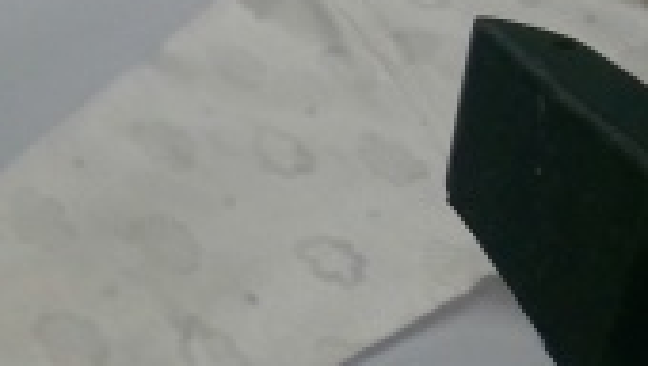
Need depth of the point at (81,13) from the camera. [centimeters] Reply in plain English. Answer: In camera coordinates, the point at (81,13) has a depth of 25.7 centimeters.
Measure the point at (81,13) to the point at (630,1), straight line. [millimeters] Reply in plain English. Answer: The Euclidean distance from the point at (81,13) to the point at (630,1) measures 188 millimeters.
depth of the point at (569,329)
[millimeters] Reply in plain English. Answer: From the lens, the point at (569,329) is about 97 millimeters away.
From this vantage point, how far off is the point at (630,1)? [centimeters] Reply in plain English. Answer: The point at (630,1) has a depth from the camera of 30.7 centimeters.
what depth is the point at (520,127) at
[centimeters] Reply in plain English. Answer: The camera sees the point at (520,127) at a depth of 10.3 centimeters.
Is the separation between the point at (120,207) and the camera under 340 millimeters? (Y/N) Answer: Y
